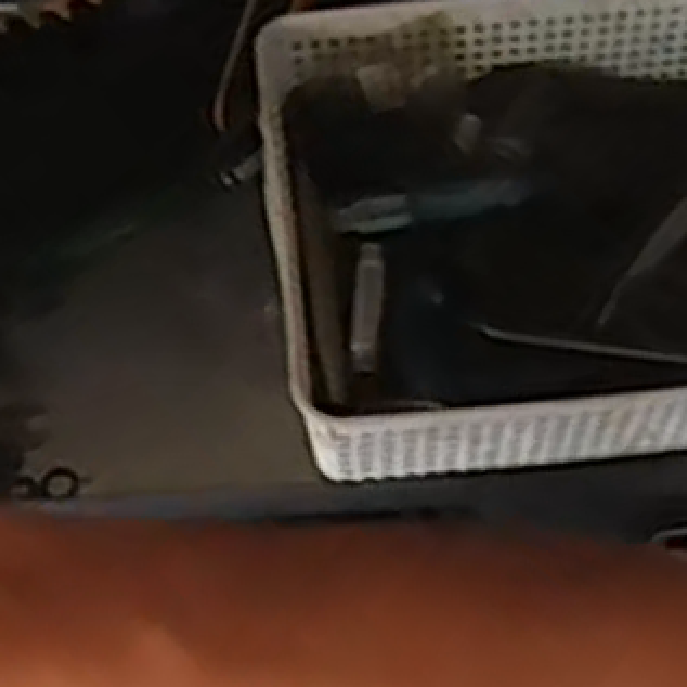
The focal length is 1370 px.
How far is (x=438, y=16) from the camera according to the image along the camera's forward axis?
28.40 inches

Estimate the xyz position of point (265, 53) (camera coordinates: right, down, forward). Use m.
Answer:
(-0.040, -0.151, 0.714)

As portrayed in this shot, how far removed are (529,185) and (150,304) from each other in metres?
0.210

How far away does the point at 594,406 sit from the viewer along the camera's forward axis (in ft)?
1.954

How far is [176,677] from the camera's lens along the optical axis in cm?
36.7

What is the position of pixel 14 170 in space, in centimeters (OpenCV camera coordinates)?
(-17.3, -9.2, 73.6)

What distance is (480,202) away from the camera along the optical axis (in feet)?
2.362

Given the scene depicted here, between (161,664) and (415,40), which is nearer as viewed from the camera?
(161,664)

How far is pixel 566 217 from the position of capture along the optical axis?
717 mm

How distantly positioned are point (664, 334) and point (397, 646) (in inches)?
13.72

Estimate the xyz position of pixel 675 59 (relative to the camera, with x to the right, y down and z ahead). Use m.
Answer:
(0.188, -0.161, 0.762)

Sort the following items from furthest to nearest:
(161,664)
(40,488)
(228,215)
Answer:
(228,215) > (40,488) > (161,664)

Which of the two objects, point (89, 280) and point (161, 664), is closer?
point (161, 664)

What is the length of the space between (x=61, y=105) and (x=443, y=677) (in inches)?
18.39

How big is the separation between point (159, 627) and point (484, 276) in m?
0.384

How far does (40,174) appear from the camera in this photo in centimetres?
74.0

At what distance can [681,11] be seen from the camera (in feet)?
2.395

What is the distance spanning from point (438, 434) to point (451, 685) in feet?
0.758

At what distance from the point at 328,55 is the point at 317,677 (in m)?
0.435

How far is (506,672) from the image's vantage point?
375 mm

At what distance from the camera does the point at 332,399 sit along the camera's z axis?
2.214 feet

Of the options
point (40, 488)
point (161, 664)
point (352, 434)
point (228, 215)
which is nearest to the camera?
point (161, 664)
